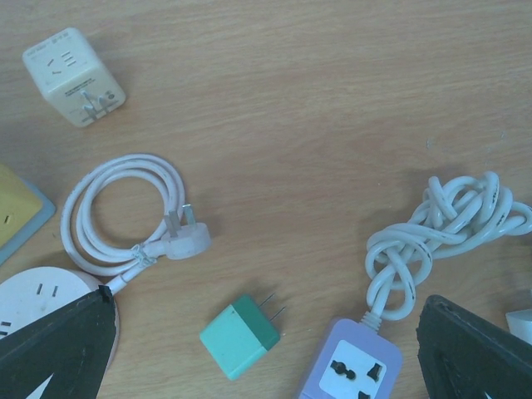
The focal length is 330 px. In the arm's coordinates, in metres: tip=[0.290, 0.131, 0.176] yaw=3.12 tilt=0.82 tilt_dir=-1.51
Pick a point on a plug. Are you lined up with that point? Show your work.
Plug: pixel (65, 68)
Where the gripper would land if lowered vertically: (284, 318)
Offset right in the picture ≈ -0.180 m
Offset up in the picture ≈ 0.195 m
Picture right, in the arm's axes = (cos(yaw), sin(yaw)) = (cos(3.12), sin(3.12)) = (-1.000, 0.022)
Picture up, in the arm's axes = (-sin(yaw), cos(yaw)) = (-0.022, -1.000)
Move = offset right * picture right + offset up * picture up = -0.180 * (-1.000, 0.022) + 0.195 * (-0.022, -1.000) = (0.176, -0.199) m
Target = tip + move = (0.290, 0.131) + (0.176, -0.199) = (0.466, -0.068) m
Length of the move = sqrt(0.176^2 + (-0.199)^2) = 0.266 m
Lined up (within 0.02 m)? 0.266 >= 0.02, so no
